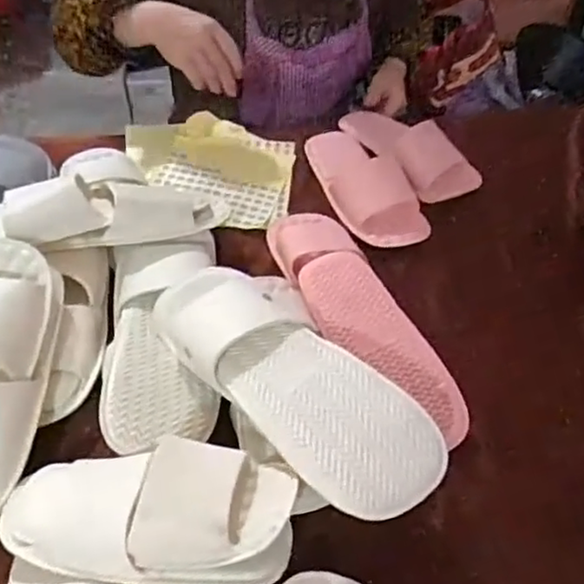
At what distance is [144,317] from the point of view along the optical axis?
2.300 ft

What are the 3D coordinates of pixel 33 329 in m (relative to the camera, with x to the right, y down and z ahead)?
(-0.245, 0.035, 0.649)

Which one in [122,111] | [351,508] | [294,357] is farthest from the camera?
[122,111]

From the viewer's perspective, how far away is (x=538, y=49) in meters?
1.453

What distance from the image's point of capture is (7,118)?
231.0 cm

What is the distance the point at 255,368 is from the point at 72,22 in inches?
24.16

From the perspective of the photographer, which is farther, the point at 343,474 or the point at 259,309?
the point at 259,309

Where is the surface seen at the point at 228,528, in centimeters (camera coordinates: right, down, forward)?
(-4.8, 18.1, 52.0)

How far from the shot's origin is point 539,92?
1.460 metres

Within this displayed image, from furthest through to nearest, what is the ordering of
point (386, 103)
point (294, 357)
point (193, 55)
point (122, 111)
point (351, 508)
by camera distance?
1. point (122, 111)
2. point (386, 103)
3. point (193, 55)
4. point (294, 357)
5. point (351, 508)

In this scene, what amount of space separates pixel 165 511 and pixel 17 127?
214.0cm

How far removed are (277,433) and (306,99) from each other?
2.182ft

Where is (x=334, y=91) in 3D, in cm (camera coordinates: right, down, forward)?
(6.8, -32.2, 108.0)

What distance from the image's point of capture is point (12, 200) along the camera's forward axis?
0.745 meters

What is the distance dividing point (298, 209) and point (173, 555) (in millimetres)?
483

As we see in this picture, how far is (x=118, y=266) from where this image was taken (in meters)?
0.783

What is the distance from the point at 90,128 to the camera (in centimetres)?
242.4

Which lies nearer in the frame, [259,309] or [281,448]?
[281,448]

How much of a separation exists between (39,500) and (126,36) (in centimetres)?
61.1

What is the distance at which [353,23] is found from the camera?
1027 mm

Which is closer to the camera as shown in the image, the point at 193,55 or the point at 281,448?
the point at 281,448

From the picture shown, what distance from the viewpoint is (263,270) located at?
834mm

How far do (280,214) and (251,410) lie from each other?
345mm
